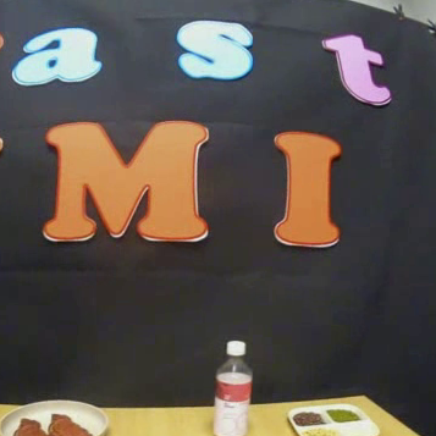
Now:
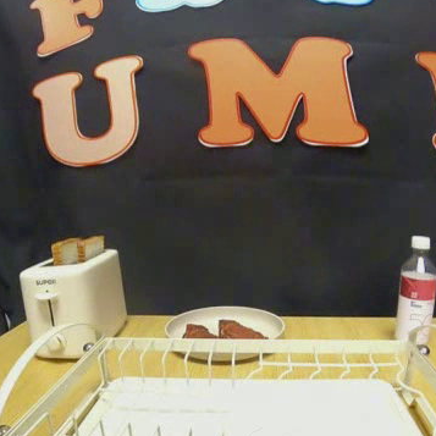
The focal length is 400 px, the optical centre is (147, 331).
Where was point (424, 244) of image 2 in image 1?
[239, 350]
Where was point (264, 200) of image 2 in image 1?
[99, 294]
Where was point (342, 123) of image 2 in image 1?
[183, 217]
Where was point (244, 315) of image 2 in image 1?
[75, 410]
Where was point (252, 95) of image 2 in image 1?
[98, 187]
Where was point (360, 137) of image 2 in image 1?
[199, 231]
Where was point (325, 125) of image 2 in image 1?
[166, 219]
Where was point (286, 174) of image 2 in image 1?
[124, 269]
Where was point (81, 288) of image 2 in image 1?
out of view
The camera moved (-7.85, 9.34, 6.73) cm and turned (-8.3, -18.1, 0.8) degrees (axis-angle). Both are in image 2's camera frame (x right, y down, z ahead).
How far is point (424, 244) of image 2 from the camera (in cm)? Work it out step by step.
Match in image 1: (239, 350)
Lens distortion: too large to triangulate
Estimated depth ≈ 48.2 cm
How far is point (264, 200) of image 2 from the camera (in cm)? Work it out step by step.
Match in image 1: (99, 294)
Lens distortion: too large to triangulate
Estimated depth ≈ 75.9 cm
